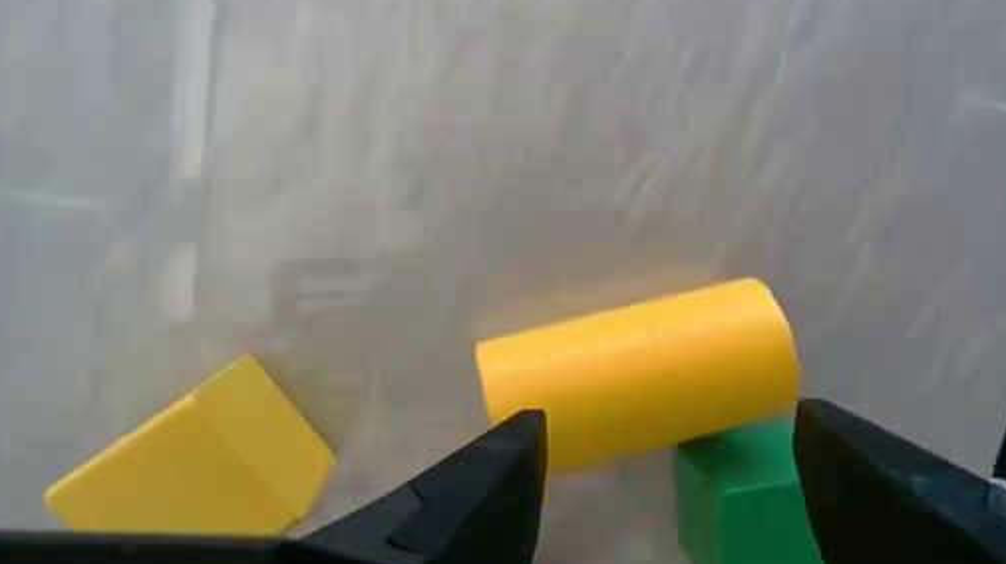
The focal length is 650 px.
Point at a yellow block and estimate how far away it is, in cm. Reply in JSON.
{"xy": [647, 374], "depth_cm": 12.2}
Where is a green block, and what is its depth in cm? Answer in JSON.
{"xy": [748, 541], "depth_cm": 13.1}
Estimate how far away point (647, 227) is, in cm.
14.5
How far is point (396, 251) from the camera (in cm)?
13.7
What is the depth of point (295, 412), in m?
0.139
